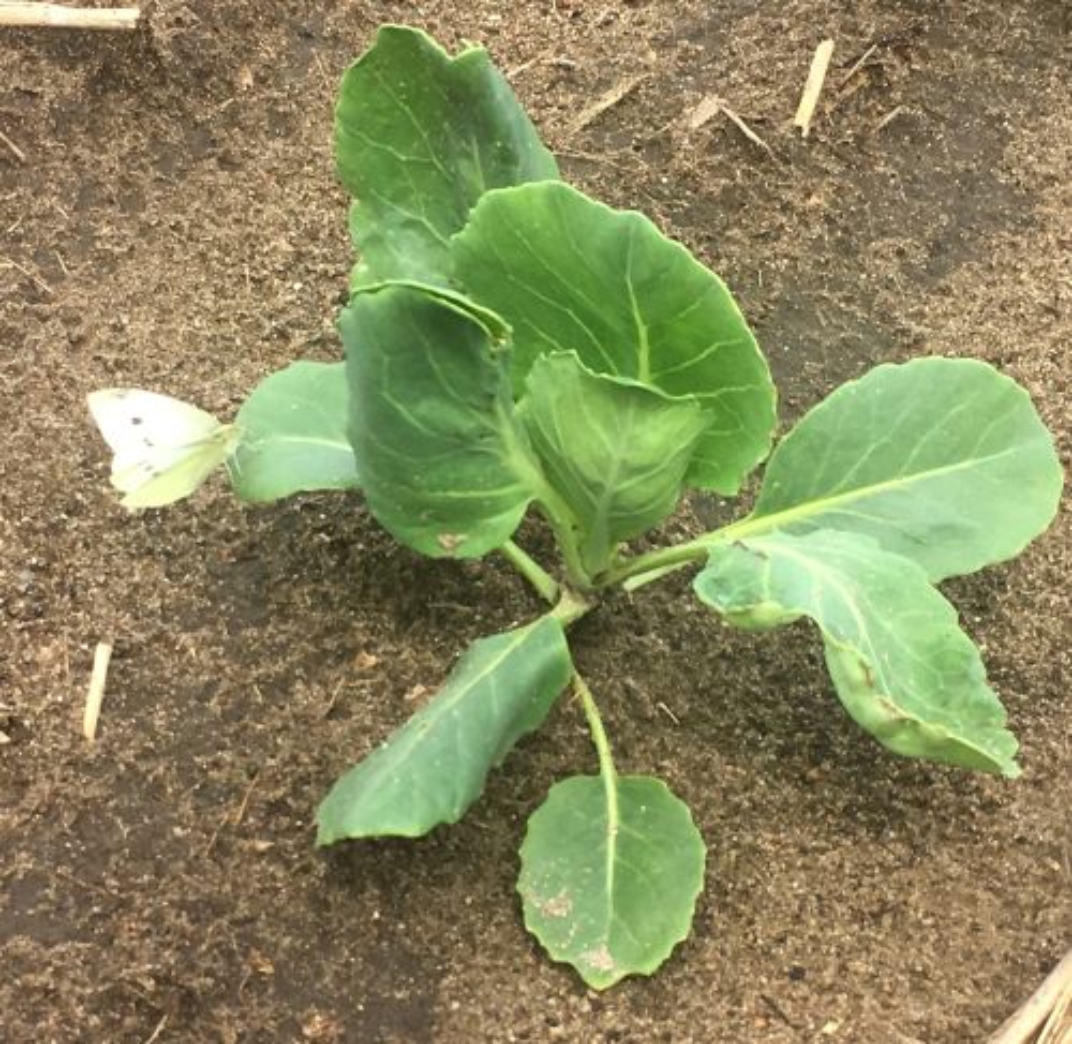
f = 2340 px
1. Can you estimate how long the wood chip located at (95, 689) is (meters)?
Approx. 0.021 m.
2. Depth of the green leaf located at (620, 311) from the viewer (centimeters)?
Approx. 44.2 cm.
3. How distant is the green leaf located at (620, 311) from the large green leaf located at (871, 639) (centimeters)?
Approx. 7.8 cm.
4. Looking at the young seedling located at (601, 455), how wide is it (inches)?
Approx. 7.1 in.
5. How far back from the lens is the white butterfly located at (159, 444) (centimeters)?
Approx. 47.1 cm.
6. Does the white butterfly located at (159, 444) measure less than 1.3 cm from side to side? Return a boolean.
False
